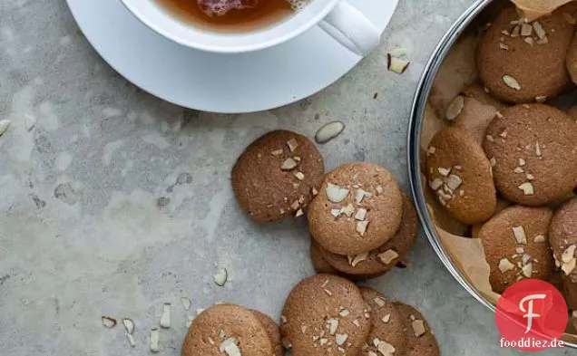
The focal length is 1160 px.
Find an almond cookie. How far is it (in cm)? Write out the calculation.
Position in the image: (383, 252)
Endpoints: (342, 272), (417, 225)
Span in the image = sqrt((417 - 342)^2 + (272 - 225)^2) = 89 px
Physical span: about 4.3 cm
Depth = focal length * physical span / span in the image = 1160 * 4.3 / 89 = 56.0 cm
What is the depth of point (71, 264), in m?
0.570
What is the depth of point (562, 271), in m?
0.544
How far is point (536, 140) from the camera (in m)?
0.544
